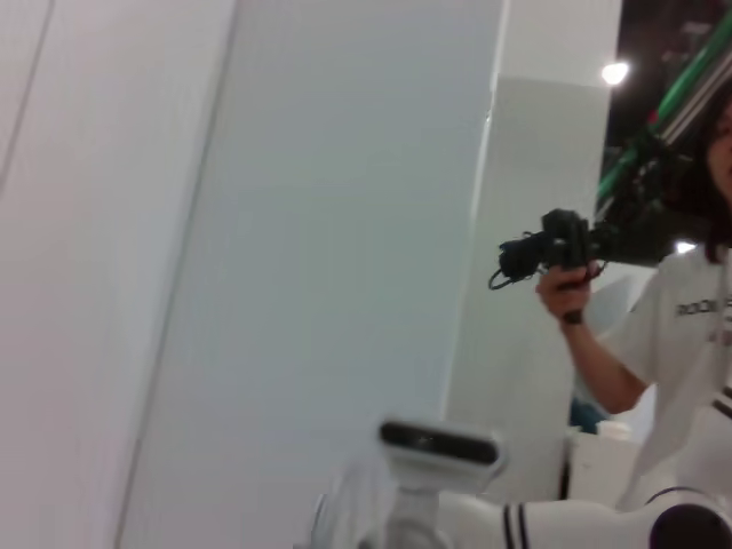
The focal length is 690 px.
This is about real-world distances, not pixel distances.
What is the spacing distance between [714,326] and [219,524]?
79.0 cm

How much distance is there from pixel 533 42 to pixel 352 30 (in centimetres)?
126.4

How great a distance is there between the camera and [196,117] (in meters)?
0.944

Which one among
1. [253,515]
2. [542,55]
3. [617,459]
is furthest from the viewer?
[542,55]

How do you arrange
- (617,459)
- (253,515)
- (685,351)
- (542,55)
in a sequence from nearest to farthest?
1. (253,515)
2. (685,351)
3. (617,459)
4. (542,55)

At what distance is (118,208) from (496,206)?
1.416 meters

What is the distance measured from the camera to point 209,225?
0.961 m

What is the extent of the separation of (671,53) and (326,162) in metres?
4.658

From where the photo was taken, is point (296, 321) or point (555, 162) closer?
point (296, 321)

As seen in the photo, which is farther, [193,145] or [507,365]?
[507,365]

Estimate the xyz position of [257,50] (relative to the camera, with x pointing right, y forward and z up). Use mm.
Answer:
(-144, 998, 324)

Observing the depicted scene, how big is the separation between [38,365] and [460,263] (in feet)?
1.711

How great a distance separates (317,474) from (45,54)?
22.77 inches

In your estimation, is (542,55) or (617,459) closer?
(617,459)

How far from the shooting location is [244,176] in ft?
3.179

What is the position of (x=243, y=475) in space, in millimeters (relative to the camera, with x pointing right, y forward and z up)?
(-150, 910, -257)

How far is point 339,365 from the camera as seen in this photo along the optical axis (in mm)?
923

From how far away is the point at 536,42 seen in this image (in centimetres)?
208.4

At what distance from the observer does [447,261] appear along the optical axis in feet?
3.060

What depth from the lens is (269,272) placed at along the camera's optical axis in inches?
37.28

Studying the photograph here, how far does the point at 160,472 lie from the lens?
0.917 m

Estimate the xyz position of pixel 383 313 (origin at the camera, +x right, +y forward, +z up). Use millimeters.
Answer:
(33, 929, -48)

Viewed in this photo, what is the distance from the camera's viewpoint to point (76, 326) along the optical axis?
73.1 cm
